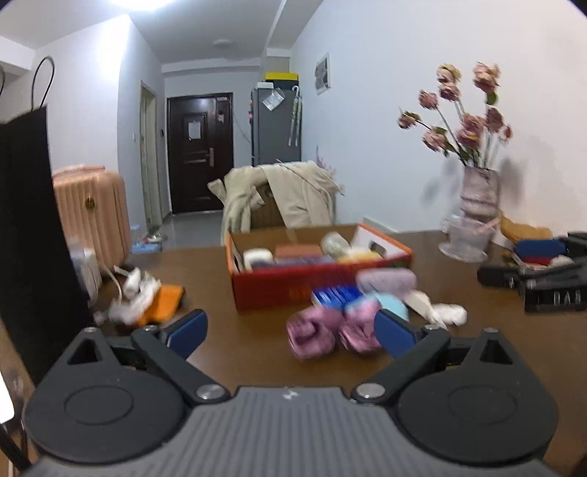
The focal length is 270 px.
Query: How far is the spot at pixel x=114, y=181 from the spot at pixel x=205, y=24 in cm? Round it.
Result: 324 cm
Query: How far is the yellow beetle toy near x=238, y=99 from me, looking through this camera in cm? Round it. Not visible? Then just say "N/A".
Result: N/A
